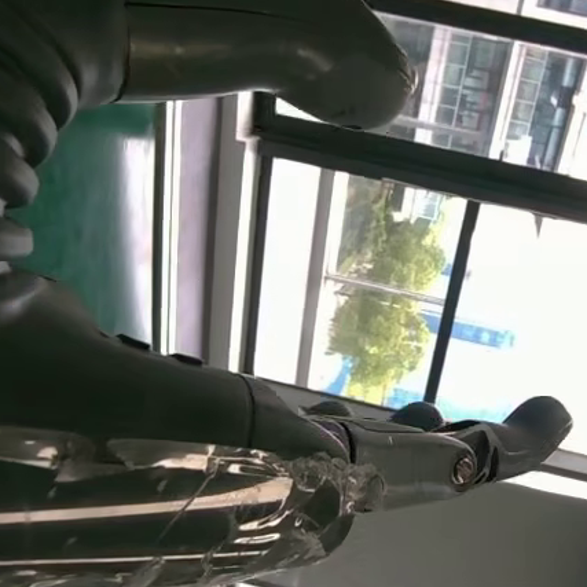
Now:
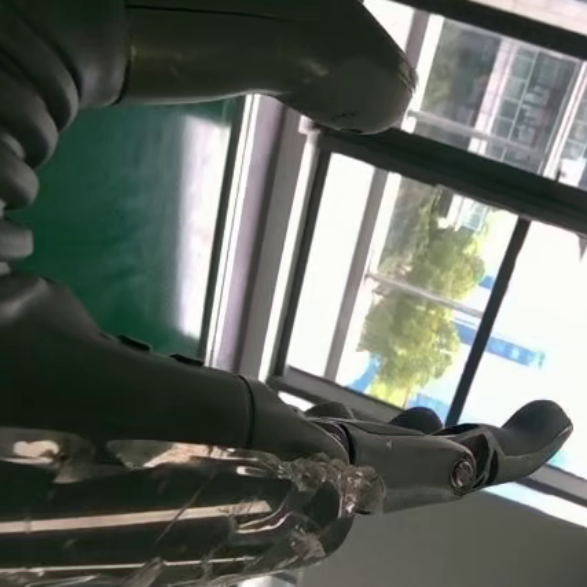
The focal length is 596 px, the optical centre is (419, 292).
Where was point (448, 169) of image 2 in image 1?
[396, 162]
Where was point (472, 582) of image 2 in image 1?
[467, 566]
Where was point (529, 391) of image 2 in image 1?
[505, 376]
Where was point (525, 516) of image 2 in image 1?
[511, 494]
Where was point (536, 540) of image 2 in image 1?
[525, 517]
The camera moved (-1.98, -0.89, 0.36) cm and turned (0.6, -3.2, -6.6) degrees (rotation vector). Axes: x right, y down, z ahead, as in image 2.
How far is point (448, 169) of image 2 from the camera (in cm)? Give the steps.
In image 1: (396, 162)
Lens distortion: small
Without the rotation = (396, 162) rotated by (-0.6, 3.2, 6.6) degrees = (444, 169)
Shift in x = 444 − 448 = -4 px, too small to triangulate
Depth ≈ 280.1 cm
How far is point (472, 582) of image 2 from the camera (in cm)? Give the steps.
In image 1: (467, 566)
Lens distortion: small
Without the rotation = (467, 566) rotated by (-0.6, 3.2, 6.6) degrees = (468, 581)
Shift in x = 468 − 472 = -4 px, too small to triangulate
Depth ≈ 325.7 cm
